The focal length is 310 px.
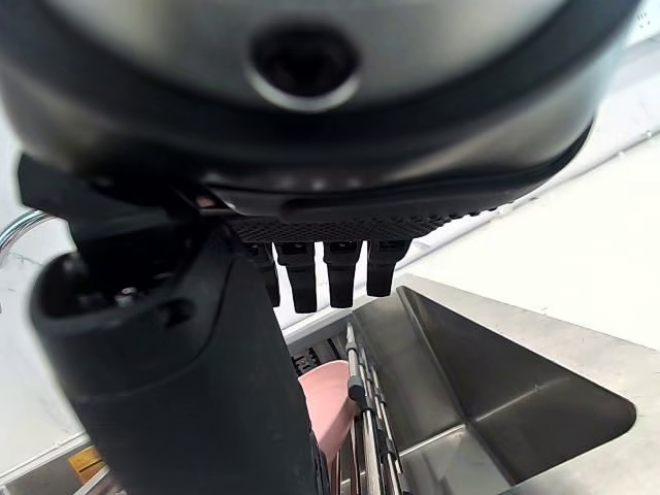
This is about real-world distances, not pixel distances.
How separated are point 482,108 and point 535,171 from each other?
23 mm

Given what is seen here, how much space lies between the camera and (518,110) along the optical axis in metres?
0.051

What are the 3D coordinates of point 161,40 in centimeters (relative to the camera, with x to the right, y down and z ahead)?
(-2.2, -2.8, 4.0)

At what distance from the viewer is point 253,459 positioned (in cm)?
6.7

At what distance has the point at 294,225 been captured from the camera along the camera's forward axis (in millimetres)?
78

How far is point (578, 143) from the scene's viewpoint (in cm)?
6.2

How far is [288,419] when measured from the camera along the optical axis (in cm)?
7.5

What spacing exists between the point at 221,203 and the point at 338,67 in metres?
0.032

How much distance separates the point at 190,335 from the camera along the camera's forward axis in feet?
0.174

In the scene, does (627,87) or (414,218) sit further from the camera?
(627,87)

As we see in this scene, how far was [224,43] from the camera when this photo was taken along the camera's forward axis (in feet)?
0.135

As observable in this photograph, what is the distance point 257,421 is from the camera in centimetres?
6.6

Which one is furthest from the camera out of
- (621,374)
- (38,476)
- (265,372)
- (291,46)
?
(38,476)

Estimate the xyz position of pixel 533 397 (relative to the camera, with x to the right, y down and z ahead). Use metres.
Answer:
(0.093, 0.063, 0.140)

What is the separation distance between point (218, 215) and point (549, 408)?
15.2cm

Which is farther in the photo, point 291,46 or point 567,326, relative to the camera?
point 567,326

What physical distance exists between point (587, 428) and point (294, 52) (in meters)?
0.148
